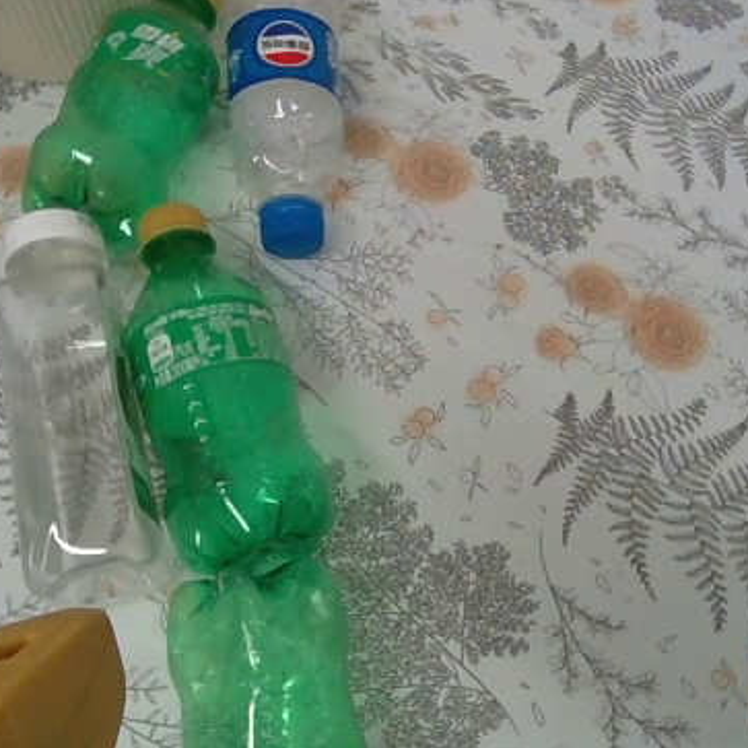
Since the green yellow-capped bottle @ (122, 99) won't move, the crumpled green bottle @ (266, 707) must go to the left in the image to meet it.
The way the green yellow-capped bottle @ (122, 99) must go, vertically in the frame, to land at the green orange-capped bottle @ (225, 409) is down.
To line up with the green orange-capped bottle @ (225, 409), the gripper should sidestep left.
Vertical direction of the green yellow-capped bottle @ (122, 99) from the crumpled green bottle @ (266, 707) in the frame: up
